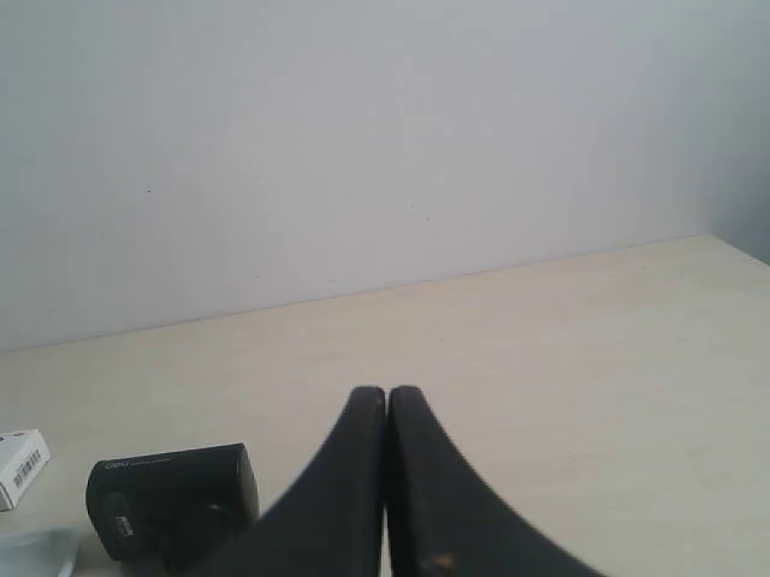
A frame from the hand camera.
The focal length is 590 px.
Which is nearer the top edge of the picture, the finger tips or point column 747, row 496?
the finger tips

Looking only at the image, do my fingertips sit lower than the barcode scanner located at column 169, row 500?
no

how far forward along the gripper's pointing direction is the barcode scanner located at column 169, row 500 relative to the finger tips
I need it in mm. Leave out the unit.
190

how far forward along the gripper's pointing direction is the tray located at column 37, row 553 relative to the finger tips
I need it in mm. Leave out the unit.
220

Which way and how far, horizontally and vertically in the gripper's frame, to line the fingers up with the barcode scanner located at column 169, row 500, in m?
left by 0.129; down by 0.186

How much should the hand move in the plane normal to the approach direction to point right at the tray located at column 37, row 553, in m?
left by 0.239; down by 0.259

